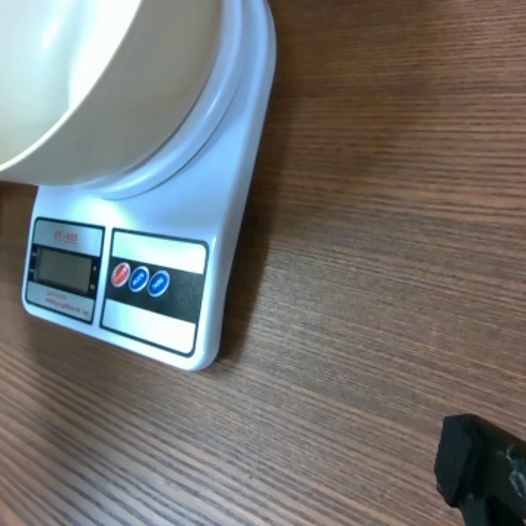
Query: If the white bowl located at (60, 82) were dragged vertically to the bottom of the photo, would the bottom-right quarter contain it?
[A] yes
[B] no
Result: B
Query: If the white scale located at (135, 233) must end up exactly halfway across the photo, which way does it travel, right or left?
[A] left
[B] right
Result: B
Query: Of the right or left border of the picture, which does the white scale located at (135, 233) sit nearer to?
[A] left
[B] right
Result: A
